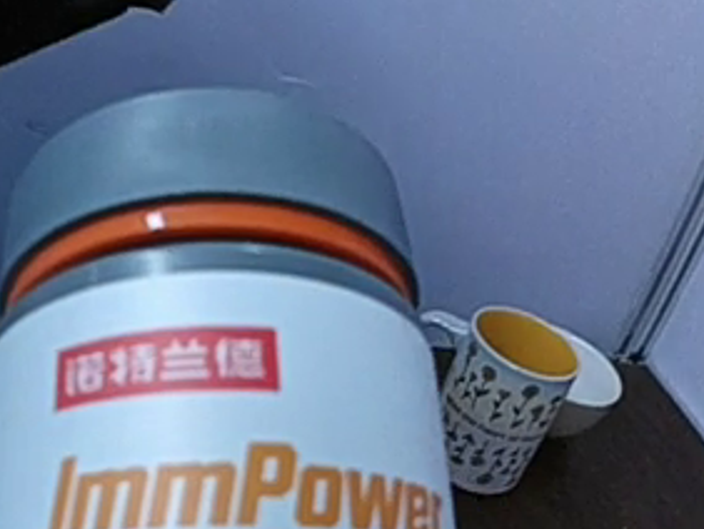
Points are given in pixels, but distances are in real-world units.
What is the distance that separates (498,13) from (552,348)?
289 millimetres

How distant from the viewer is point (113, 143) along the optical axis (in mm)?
85

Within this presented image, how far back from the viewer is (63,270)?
79 mm

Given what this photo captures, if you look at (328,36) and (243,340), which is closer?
(243,340)

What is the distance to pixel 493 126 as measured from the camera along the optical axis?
0.767 meters

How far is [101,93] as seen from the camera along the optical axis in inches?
25.21

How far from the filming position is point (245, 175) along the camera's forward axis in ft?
0.271

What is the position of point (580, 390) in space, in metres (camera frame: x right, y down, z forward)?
(0.192, 0.100, 0.687)

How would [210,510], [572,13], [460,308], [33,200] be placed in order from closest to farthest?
[210,510], [33,200], [572,13], [460,308]

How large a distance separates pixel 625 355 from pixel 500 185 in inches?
11.60

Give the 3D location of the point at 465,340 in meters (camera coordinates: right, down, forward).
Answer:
(0.081, 0.053, 0.603)

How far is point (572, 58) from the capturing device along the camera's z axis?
756 mm

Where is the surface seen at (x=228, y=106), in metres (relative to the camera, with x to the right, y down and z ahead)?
(-0.013, -0.017, 0.088)

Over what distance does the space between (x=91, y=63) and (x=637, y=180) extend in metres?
0.551

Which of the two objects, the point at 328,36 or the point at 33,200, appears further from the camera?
the point at 328,36

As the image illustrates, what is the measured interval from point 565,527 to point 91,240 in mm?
615

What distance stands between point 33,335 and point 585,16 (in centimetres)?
74.4

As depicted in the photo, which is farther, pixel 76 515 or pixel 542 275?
pixel 542 275

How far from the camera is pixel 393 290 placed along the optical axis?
0.286 ft

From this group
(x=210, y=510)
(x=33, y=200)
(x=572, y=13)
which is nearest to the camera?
(x=210, y=510)

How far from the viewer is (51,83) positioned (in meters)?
0.622

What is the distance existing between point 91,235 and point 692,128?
867mm

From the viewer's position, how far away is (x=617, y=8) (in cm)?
74.3
